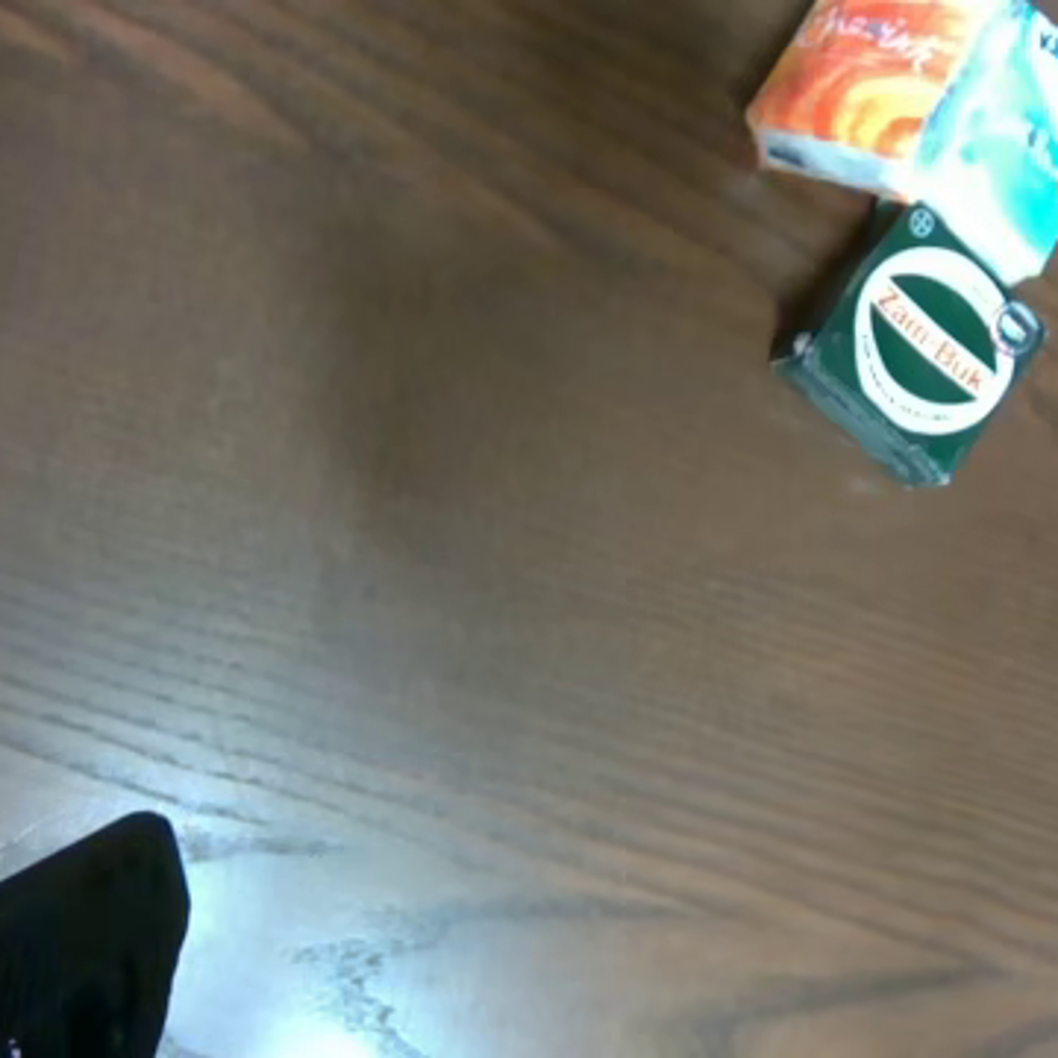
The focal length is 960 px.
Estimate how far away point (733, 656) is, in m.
0.295
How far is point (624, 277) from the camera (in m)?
0.285
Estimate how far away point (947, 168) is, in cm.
27.8
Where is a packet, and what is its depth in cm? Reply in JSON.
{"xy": [915, 354], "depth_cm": 28.4}
